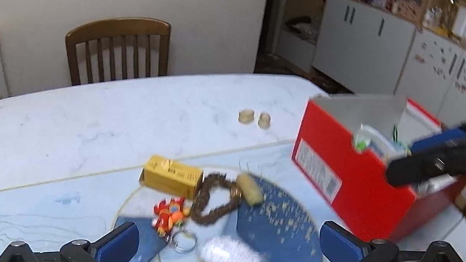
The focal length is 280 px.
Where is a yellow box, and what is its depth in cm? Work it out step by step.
Position in the image: (171, 176)
Endpoints: (166, 193), (176, 161)
Span in the image = sqrt((176 - 166)^2 + (193 - 161)^2) = 34 px
True span ≈ 4.3 cm
Distance = focal length * true span / span in the image = 280 * 4.3 / 34 = 35.4 cm
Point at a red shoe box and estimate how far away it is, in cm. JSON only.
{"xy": [345, 184], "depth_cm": 34.2}
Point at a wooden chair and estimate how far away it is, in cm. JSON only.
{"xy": [118, 29], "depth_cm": 102.6}
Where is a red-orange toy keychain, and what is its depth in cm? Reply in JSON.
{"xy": [170, 215], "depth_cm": 31.7}
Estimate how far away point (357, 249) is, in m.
0.101
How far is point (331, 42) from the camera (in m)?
2.410
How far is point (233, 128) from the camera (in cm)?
50.1
